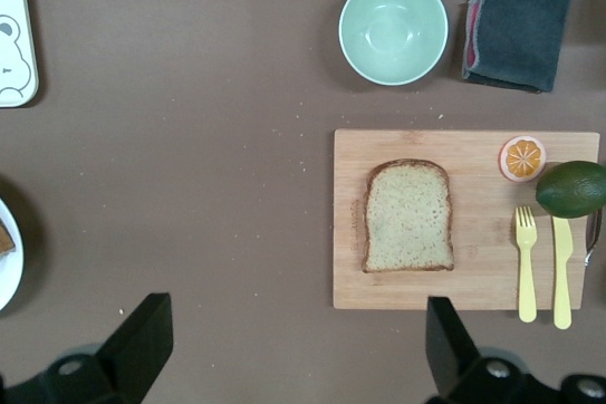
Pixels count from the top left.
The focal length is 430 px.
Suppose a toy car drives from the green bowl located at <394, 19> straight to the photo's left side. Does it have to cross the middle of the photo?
yes

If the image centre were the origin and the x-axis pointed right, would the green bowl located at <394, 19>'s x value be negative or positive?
positive

